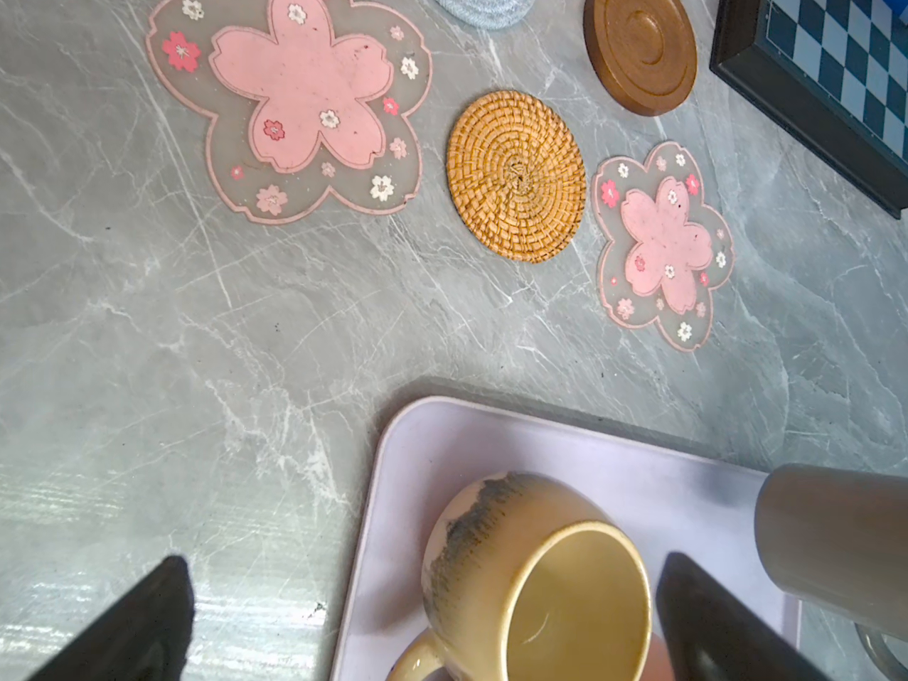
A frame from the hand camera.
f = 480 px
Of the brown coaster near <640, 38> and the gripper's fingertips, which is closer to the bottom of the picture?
The gripper's fingertips

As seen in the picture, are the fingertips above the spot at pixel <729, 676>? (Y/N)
Y

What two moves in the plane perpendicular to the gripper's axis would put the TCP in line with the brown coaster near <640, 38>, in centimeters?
Right: 16.4 centimeters, up: 9.8 centimeters

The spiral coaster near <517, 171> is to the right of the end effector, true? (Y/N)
Y

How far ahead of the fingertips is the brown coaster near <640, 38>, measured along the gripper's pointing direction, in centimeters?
35.8 centimeters

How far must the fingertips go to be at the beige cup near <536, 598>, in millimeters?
192 millimeters

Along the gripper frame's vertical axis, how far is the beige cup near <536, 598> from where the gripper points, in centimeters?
Down: 15.4 centimeters

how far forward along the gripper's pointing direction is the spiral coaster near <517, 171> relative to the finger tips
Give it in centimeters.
25.8 centimeters

